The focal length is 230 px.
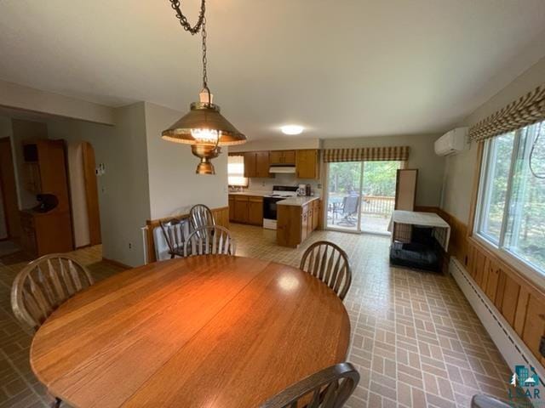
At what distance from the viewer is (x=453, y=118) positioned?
11.6 ft

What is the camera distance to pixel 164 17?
1300 mm

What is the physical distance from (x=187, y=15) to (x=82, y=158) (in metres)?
4.23

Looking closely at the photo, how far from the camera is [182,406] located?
2.34 ft

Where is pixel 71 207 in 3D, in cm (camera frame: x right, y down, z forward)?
(-373, 7, 420)

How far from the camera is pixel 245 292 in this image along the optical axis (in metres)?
1.41

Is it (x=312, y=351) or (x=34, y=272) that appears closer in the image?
(x=312, y=351)

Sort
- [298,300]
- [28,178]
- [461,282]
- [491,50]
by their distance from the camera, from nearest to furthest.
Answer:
1. [298,300]
2. [491,50]
3. [461,282]
4. [28,178]

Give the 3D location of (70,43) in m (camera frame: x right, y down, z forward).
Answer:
(-1.41, -1.12, 1.57)

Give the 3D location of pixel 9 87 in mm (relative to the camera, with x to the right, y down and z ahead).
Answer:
(-2651, -1182, 2281)

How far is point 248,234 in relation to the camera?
17.9ft

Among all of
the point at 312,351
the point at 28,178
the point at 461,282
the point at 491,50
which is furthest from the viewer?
the point at 28,178

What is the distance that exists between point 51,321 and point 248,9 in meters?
1.90

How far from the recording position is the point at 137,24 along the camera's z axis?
4.47 feet

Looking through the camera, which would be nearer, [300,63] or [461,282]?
[300,63]

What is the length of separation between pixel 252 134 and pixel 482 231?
4329 millimetres

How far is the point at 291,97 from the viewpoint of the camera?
263 centimetres

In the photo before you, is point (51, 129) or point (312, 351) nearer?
point (312, 351)

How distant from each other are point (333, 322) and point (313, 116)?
3.04 metres

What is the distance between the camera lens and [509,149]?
2250 millimetres

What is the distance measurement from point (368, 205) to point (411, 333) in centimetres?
405

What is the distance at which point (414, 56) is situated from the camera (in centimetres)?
171

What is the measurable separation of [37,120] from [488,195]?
6.95 meters
